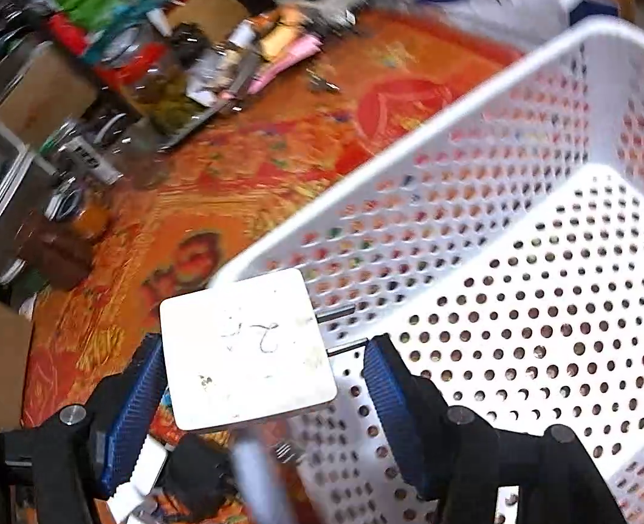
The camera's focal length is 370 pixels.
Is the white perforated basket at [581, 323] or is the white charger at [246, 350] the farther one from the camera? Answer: The white perforated basket
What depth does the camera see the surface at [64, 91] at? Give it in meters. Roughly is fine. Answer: 0.74 meters
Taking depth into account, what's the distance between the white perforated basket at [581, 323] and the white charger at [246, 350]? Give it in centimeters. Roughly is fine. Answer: 24 centimeters
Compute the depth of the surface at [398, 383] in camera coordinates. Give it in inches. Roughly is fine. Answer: 4 inches
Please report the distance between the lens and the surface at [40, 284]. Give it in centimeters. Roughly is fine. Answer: 58 centimeters
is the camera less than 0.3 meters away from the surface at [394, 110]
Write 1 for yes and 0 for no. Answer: 0
